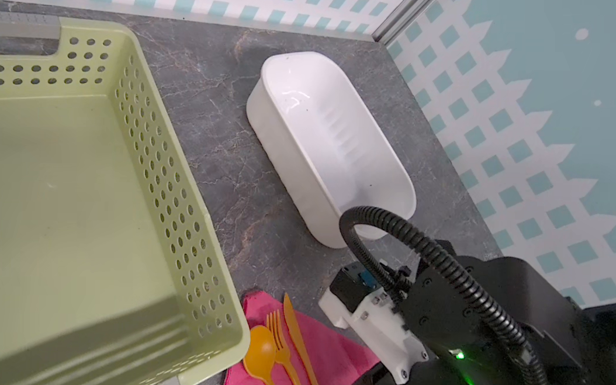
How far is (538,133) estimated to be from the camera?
758mm

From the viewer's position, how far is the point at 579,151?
72.4cm

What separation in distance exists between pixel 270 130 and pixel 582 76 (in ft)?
1.729

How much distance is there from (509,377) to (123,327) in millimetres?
270

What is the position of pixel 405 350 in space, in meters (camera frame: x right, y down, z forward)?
(0.073, 0.117, 0.326)

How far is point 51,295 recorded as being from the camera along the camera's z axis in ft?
0.914

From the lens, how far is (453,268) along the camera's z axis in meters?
0.221

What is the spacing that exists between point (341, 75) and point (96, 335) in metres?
0.441

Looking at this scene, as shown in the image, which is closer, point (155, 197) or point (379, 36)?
point (155, 197)

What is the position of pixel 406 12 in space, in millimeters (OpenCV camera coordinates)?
(186, -339, 856)

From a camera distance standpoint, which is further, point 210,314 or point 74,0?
point 74,0

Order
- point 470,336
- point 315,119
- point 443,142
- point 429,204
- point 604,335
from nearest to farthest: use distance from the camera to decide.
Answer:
point 470,336, point 604,335, point 315,119, point 429,204, point 443,142

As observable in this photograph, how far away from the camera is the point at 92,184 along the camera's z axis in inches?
13.29

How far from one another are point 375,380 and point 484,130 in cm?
60.4

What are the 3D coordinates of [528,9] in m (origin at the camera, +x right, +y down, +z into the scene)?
(0.353, -0.283, 0.744)

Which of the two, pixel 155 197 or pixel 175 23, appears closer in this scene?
pixel 155 197

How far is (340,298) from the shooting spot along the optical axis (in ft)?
1.150

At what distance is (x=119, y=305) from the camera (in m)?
0.310

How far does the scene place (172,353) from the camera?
1.057 ft

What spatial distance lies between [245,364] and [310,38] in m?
0.527

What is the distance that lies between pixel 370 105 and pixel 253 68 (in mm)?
243

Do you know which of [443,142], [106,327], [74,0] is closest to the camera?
[106,327]

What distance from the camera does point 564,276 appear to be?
0.760m
